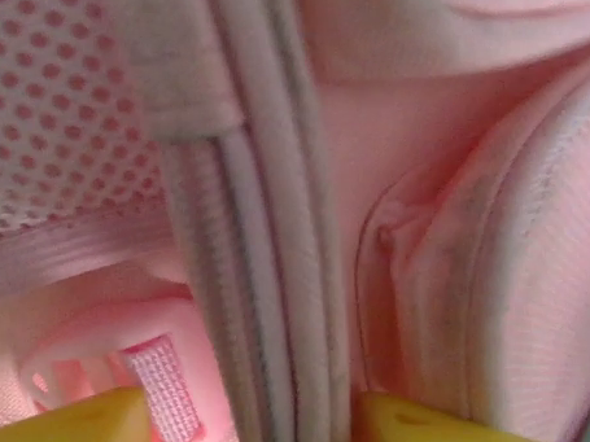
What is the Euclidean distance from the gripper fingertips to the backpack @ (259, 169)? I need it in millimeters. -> 50
